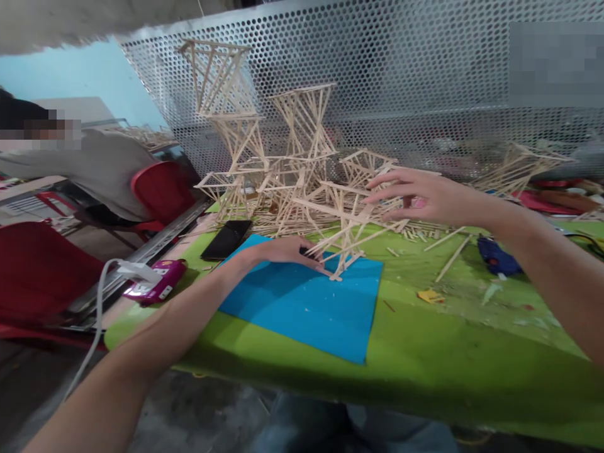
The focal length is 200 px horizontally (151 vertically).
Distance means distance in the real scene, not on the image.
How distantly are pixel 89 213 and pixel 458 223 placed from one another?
2.060 metres

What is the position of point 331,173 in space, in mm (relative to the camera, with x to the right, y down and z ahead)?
(99, -236, 662)

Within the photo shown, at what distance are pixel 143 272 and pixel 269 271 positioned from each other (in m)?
0.208

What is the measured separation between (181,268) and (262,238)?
181 mm

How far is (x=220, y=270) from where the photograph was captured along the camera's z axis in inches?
12.70

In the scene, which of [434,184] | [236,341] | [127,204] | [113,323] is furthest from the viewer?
[127,204]

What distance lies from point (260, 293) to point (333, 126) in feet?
1.991

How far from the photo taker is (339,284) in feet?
1.141

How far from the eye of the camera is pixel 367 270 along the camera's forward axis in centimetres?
36.8

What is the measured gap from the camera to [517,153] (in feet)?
1.568

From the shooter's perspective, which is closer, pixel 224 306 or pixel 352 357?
pixel 352 357

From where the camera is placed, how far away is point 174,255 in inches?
17.84

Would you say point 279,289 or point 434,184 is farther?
point 279,289

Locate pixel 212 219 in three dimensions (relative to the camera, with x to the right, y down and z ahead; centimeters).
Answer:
(-26.0, -2.7, 57.1)

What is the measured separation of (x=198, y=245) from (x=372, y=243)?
1.328ft

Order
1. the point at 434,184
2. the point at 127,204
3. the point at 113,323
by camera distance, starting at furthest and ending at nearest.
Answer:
1. the point at 127,204
2. the point at 113,323
3. the point at 434,184

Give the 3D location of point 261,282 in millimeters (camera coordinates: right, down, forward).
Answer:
(-74, 137, 360)

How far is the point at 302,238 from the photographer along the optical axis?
37.5 cm

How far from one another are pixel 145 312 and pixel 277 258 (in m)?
0.250

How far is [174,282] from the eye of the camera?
370 mm

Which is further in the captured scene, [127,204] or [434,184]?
[127,204]

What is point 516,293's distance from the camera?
0.315 meters

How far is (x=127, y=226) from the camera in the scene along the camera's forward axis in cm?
131.9
